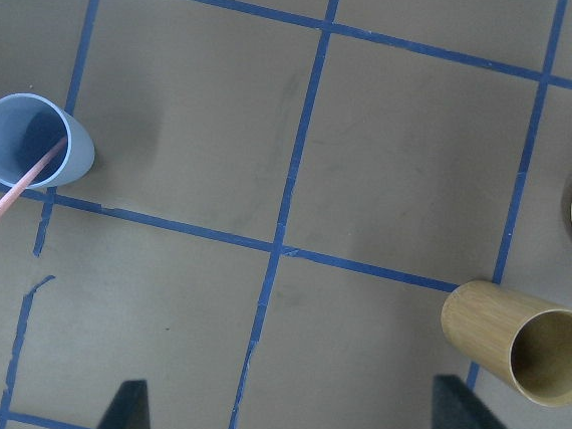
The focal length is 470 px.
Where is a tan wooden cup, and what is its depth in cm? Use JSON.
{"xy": [515, 334], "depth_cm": 37.3}
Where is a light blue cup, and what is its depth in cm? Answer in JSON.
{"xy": [22, 126], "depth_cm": 43.7}
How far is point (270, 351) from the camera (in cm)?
50.0
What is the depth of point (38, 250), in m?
0.496
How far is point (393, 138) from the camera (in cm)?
49.1
